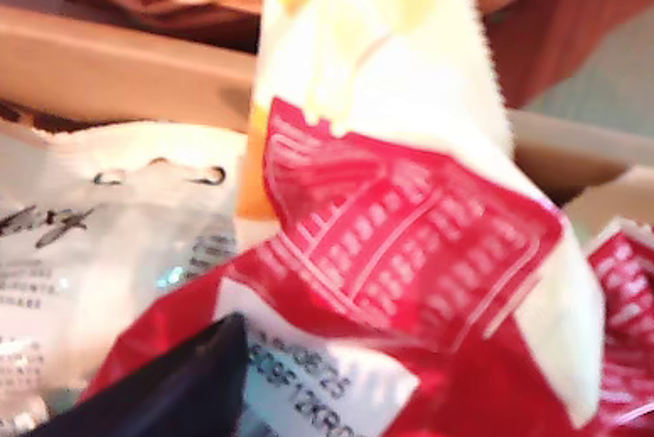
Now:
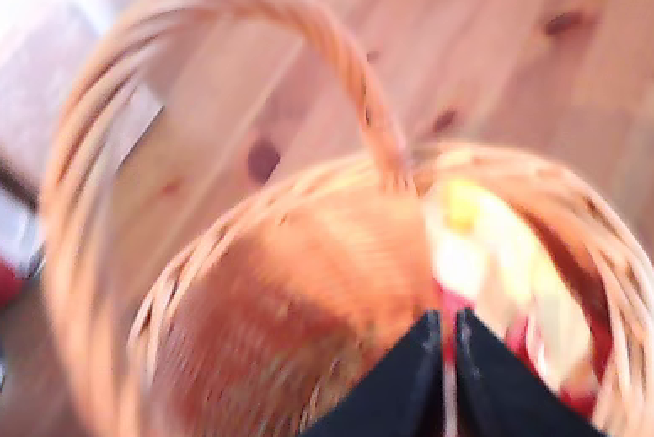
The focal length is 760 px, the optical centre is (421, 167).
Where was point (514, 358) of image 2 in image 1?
on the gripper
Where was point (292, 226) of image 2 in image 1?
out of view
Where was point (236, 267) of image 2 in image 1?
out of view
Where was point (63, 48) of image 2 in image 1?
out of view
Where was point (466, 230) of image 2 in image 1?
out of view
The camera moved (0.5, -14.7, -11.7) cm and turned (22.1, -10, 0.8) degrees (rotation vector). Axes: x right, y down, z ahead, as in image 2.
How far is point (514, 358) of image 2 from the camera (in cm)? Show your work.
Same point in image 1: it moves with the camera, so can't triangulate
Estimated depth ≈ 11.0 cm
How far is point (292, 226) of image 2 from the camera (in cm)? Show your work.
Same point in image 1: out of view, so can't triangulate
Estimated depth ≈ 33.9 cm
